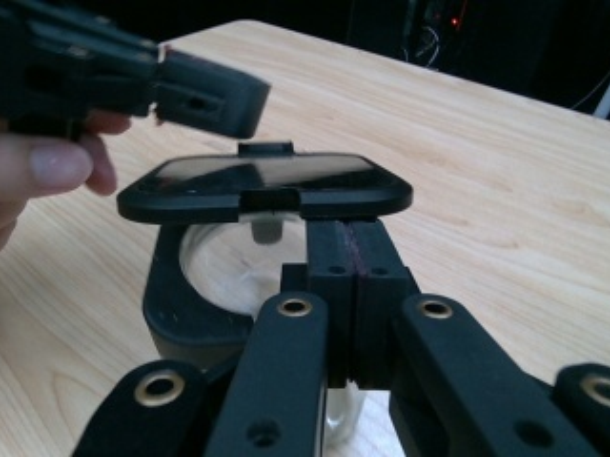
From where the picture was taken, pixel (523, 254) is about 25.2 centimetres away.
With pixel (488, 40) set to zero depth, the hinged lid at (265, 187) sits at -134.9 centimetres.
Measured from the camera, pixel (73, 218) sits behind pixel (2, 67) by 15.8 centimetres.
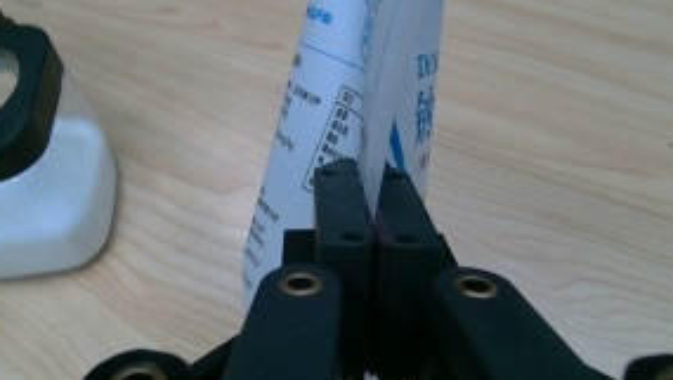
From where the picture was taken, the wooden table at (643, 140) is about 25.7 centimetres away.
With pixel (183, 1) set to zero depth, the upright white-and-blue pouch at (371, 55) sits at -25.1 centimetres.
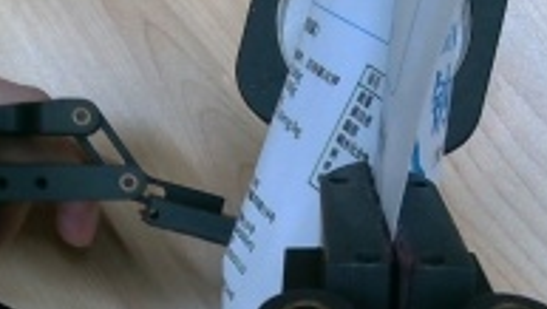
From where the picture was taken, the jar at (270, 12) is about 18.5 centimetres away.
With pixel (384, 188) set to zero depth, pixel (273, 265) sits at 3.3 centimetres.
